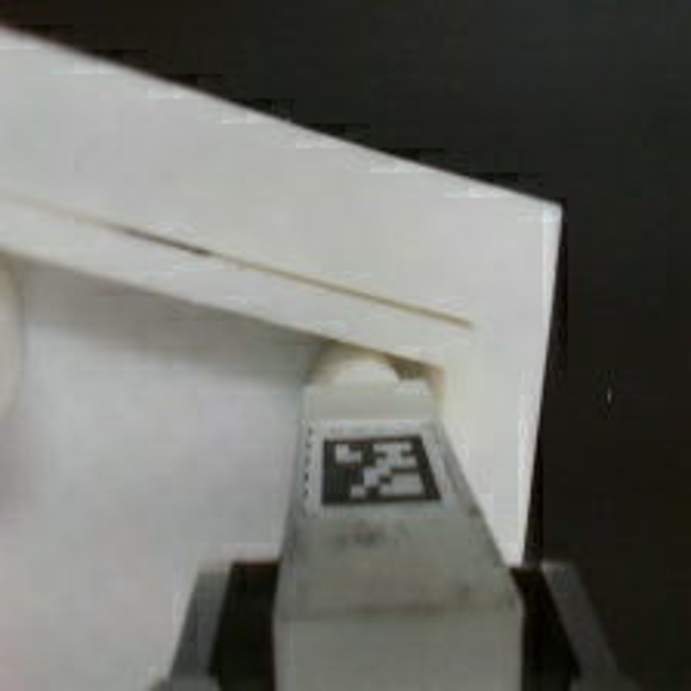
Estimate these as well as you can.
From this vantage point, how far off is point (532, 91)?
15.5cm

Tell me if point (158, 356) is beyond 11cm from the camera.
yep

What distance is point (544, 242) from the camera at?
13.1cm

What's nearer the camera in this picture, point (510, 408) or point (174, 501)?
point (510, 408)

